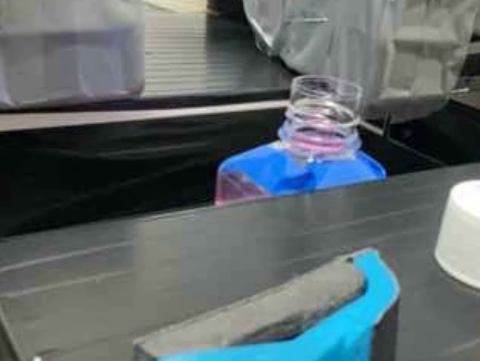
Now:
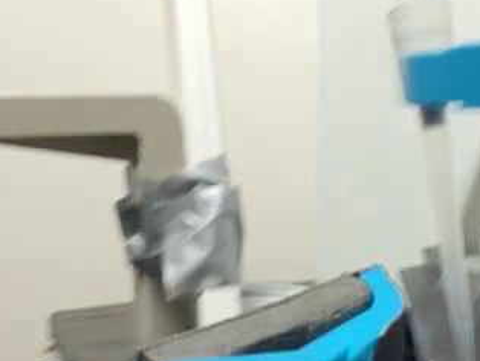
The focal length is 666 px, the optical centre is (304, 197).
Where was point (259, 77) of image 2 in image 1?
out of view
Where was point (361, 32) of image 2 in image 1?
out of view
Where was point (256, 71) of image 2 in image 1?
out of view
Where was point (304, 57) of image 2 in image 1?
out of view
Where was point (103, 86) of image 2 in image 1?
out of view
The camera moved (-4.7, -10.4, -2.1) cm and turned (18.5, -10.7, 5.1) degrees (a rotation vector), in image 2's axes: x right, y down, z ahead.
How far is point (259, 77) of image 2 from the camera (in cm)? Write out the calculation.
In image 1: out of view, so can't triangulate
Estimated depth ≈ 104.7 cm
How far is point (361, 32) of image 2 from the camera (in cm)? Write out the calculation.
In image 1: out of view, so can't triangulate
Estimated depth ≈ 65.7 cm
